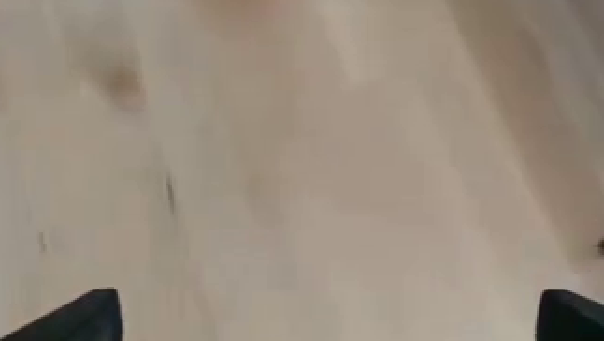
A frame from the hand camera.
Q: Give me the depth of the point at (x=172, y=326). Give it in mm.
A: 371 mm
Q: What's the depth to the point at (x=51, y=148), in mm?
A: 409 mm
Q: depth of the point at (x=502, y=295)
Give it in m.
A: 0.396 m
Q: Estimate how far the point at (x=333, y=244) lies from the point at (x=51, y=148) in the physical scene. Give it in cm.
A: 20.3 cm
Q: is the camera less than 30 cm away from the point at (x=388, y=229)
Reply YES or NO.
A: NO
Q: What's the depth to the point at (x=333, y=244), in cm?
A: 40.0 cm
